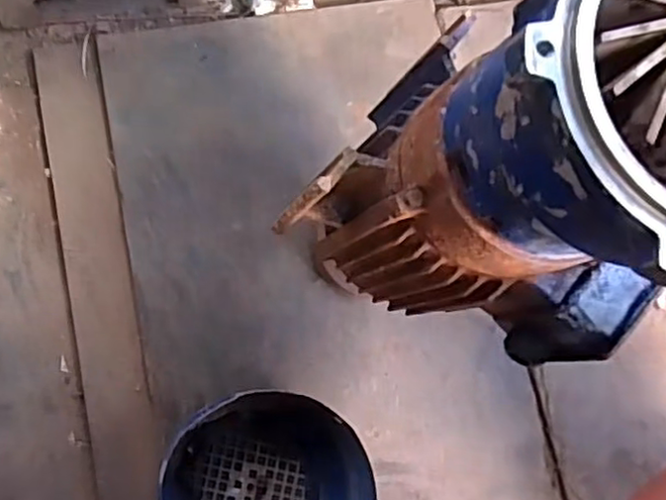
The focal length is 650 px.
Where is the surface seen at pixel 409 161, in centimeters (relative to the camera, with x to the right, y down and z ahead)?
(4.4, -5.6, 43.8)

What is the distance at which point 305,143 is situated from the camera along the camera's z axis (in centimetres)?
73.3

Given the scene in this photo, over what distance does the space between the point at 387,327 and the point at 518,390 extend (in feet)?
0.513

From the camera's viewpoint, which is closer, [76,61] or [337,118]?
[76,61]

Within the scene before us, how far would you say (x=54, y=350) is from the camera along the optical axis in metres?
0.623

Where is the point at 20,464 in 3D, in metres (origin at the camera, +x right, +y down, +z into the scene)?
(-0.312, 0.216, 0.589)

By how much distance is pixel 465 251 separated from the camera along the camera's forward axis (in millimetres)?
429

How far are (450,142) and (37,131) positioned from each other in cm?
46.7

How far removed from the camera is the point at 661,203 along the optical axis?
294 mm

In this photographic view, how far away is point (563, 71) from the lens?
294 mm

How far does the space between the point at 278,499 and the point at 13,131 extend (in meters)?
0.478

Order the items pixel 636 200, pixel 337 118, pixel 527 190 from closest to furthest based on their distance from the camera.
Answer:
pixel 636 200
pixel 527 190
pixel 337 118

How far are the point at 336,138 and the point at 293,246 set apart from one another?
138 mm

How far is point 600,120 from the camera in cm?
29.0

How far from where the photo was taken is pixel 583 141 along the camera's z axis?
0.958ft

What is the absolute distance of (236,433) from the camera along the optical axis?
2.109ft

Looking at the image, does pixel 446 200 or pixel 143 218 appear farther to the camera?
pixel 143 218

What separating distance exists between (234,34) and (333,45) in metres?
0.118

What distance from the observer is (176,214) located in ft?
2.210

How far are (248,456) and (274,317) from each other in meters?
0.145

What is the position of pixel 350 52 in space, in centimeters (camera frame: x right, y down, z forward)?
(1.2, -22.6, 77.4)

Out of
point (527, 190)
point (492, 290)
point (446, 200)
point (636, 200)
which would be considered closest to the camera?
point (636, 200)

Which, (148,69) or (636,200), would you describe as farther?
(148,69)
